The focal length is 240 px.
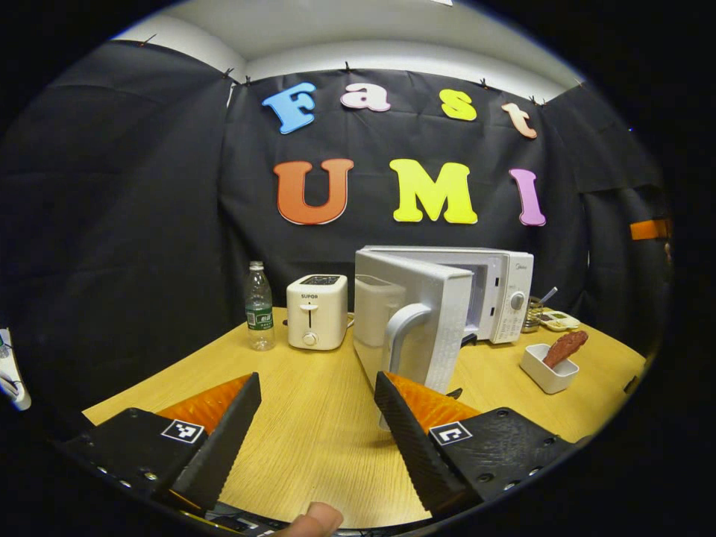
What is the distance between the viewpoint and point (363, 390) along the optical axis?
0.34 m

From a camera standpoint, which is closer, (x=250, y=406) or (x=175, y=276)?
(x=250, y=406)

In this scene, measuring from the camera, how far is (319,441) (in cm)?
21.8

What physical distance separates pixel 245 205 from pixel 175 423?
0.89 m

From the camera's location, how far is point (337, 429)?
0.25 m

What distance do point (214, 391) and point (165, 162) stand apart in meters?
0.84

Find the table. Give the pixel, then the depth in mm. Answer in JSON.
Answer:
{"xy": [306, 418], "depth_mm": 265}

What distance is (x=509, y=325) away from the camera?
1.536 feet

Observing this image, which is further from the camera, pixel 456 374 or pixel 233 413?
pixel 456 374

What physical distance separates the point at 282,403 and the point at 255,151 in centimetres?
96.3

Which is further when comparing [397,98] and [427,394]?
[397,98]

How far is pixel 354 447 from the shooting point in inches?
8.34

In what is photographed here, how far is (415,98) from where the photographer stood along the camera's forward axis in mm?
809

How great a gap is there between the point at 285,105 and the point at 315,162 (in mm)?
402

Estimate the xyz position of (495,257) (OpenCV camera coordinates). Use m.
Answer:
(0.301, -0.027, 0.457)

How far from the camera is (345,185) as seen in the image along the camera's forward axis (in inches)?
32.53

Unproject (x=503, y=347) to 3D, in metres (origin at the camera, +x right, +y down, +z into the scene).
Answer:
(0.365, 0.213, 0.480)

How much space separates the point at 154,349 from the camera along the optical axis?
519 millimetres
